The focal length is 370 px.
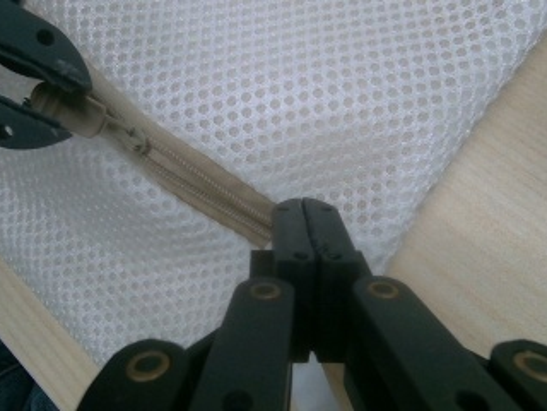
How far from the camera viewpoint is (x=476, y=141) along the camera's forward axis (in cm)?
10.9

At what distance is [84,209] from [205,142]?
47 millimetres

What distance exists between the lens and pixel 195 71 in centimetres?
12.3

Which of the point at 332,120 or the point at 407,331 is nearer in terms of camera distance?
the point at 407,331

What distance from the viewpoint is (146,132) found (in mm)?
118

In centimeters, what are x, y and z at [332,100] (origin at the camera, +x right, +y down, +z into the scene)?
(1.8, -3.2, 11.2)

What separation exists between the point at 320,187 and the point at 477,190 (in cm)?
4.5

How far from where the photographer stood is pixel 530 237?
0.342 ft

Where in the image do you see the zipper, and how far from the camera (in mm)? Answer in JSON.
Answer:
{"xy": [197, 184], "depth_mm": 114}

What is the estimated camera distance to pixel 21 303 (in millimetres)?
131

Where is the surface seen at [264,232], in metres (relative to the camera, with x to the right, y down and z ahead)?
(-0.003, 0.007, 0.101)

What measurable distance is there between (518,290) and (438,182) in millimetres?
37

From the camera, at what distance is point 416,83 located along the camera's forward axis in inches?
4.29

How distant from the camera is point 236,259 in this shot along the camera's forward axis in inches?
4.04

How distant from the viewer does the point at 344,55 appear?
0.378 ft

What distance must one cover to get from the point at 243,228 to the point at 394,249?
0.044 m

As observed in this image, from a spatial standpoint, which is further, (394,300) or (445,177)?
(445,177)
